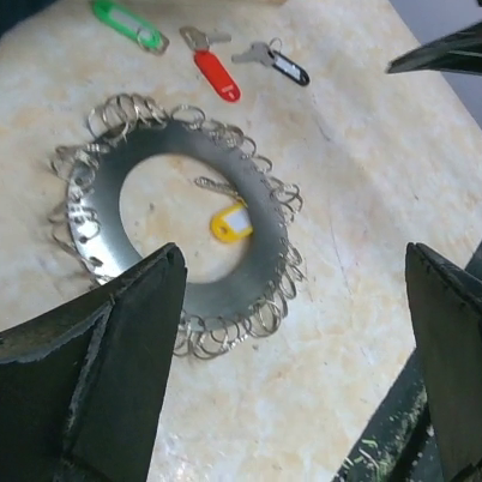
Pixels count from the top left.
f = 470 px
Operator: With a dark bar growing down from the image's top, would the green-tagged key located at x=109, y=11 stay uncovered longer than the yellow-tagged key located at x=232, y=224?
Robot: no
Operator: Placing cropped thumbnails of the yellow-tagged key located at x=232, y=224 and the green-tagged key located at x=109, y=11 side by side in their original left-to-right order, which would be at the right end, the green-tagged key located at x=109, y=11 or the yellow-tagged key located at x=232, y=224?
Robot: the yellow-tagged key
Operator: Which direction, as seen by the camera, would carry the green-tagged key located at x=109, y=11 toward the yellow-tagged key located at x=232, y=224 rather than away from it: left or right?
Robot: right
